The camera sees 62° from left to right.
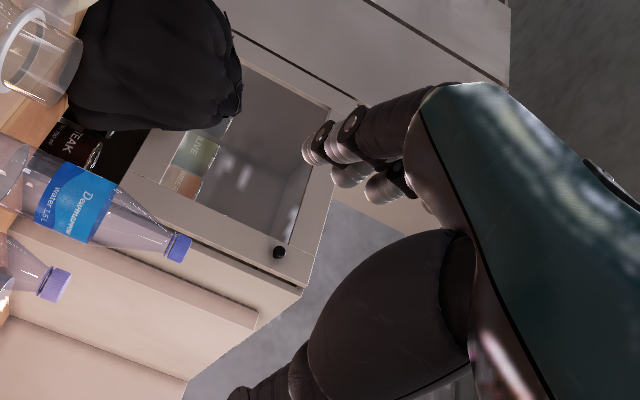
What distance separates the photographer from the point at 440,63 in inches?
70.91

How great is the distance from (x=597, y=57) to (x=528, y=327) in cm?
470.4

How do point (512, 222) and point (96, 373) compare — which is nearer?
point (512, 222)

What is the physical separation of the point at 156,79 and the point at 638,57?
12.409ft

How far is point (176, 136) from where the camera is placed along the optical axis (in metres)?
1.199

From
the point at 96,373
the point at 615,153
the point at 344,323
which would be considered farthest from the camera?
the point at 615,153

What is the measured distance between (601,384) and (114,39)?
3.275 ft

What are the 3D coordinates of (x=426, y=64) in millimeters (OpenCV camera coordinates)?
(351, -447, 1762)

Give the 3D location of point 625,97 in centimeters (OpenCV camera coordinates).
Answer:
(207.9, -69.7, 363.8)

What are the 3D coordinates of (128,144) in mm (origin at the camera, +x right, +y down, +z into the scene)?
(-590, -171, 1647)

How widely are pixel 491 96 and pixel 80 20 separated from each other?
95.2cm

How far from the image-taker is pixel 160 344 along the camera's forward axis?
4.867 ft

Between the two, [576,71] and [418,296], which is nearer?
[418,296]

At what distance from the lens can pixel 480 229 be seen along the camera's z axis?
0.315 ft

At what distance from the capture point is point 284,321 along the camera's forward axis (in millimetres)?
3515

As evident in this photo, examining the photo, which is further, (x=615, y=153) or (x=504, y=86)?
(x=615, y=153)

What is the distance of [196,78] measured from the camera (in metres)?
0.991

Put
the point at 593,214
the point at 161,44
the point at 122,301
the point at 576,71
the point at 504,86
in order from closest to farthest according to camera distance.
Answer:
the point at 593,214
the point at 161,44
the point at 122,301
the point at 504,86
the point at 576,71

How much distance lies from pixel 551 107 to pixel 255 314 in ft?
12.705

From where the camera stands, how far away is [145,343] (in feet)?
4.946

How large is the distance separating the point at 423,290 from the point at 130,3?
974 mm

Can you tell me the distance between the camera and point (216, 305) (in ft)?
4.063

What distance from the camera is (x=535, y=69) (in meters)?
4.901
